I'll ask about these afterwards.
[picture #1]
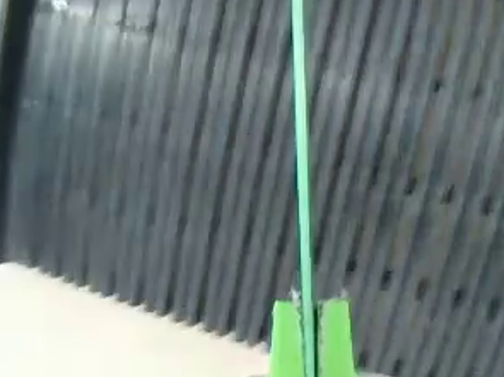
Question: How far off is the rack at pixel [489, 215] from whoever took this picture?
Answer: 237 mm

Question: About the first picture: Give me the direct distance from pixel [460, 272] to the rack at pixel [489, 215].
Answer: 27 mm

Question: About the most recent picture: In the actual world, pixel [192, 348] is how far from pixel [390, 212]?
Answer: 130 mm

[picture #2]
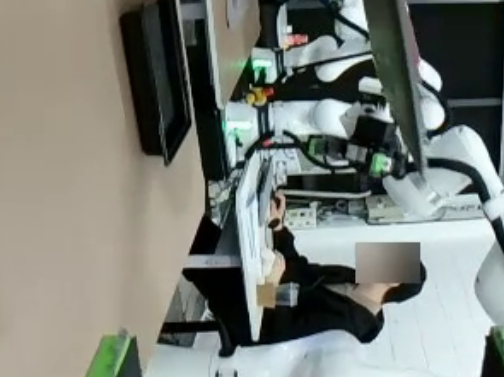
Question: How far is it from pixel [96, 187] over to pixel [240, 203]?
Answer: 1471 mm

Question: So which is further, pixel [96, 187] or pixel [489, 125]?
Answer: Pixel [489, 125]

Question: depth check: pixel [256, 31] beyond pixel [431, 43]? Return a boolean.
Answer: False

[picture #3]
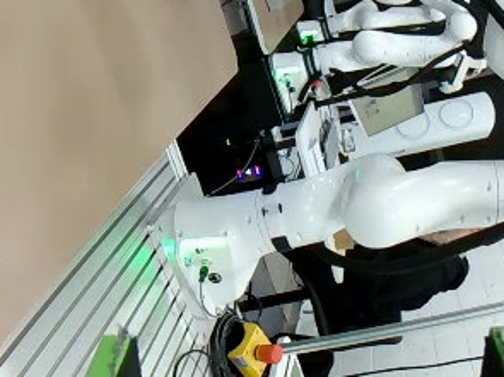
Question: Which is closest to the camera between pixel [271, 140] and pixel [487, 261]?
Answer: Pixel [271, 140]

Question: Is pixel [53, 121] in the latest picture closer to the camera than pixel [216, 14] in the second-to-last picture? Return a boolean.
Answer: True

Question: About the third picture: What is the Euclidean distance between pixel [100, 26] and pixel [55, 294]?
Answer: 310 mm

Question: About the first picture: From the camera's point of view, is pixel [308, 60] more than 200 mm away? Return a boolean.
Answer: True

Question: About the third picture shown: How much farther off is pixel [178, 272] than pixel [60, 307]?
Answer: 283 mm

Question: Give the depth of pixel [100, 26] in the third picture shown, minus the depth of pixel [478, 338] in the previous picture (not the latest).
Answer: -3277 mm

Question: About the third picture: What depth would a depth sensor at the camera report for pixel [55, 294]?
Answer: 697 mm

